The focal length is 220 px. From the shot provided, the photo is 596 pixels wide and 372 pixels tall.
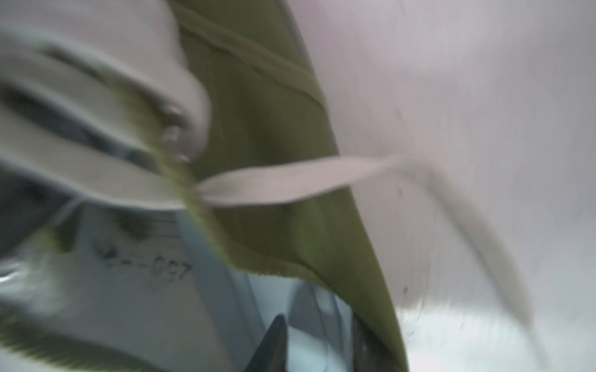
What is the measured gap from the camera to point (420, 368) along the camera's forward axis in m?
0.108

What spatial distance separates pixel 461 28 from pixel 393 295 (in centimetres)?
11.2

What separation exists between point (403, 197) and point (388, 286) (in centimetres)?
4.2

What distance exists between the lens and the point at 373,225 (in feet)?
0.353

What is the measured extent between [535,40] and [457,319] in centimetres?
11.0

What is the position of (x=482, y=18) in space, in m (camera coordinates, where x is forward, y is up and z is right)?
(0.087, 0.060, 0.071)

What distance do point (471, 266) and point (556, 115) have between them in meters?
0.063

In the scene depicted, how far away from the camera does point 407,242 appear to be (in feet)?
0.342

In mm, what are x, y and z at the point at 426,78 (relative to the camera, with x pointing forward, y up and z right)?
(94, 42, 54)

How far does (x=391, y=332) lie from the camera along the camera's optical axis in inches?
3.10

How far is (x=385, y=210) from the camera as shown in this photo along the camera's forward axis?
0.346 ft

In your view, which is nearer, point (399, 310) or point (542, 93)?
point (542, 93)

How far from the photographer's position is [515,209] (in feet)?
0.294

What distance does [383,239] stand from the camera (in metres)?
0.107

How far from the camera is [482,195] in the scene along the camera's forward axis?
0.093 m
